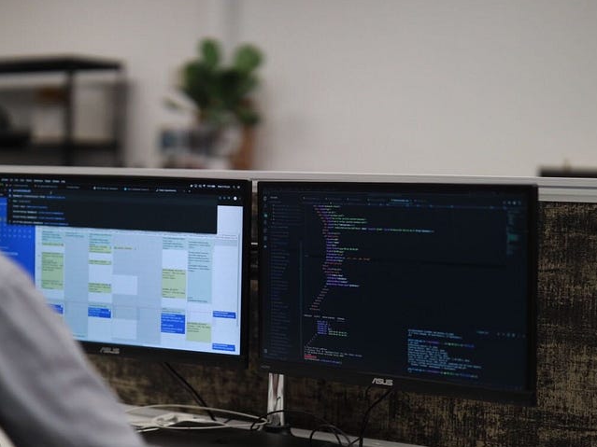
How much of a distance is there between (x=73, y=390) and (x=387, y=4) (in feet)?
13.4

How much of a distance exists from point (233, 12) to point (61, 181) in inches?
143

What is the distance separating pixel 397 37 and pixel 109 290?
3384 mm

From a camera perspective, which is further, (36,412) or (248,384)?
(248,384)

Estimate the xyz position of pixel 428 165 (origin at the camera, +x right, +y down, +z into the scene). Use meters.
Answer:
(0.63, -0.28, 4.57)

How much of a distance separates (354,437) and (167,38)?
4.02 metres

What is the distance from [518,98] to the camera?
4340 mm

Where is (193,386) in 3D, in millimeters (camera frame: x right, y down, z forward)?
(-188, 294, 1649)

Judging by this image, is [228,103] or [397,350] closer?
[397,350]

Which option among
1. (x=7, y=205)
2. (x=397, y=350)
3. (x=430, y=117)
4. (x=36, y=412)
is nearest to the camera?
(x=36, y=412)

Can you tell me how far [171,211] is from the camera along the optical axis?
1.45 metres

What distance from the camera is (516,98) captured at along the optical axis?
4.34 m

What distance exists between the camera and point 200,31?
5038 millimetres

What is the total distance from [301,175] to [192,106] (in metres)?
3.71

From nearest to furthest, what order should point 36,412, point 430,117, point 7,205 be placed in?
point 36,412 < point 7,205 < point 430,117

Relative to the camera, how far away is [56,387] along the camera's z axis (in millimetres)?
790

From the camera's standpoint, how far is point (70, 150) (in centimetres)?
526

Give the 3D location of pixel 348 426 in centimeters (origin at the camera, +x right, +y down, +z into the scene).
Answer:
(8, 34, 153)

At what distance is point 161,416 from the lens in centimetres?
162

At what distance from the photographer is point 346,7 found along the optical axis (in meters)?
4.74

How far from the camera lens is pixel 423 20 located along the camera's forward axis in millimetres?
4561

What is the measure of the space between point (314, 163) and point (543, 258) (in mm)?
3517

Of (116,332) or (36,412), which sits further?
(116,332)
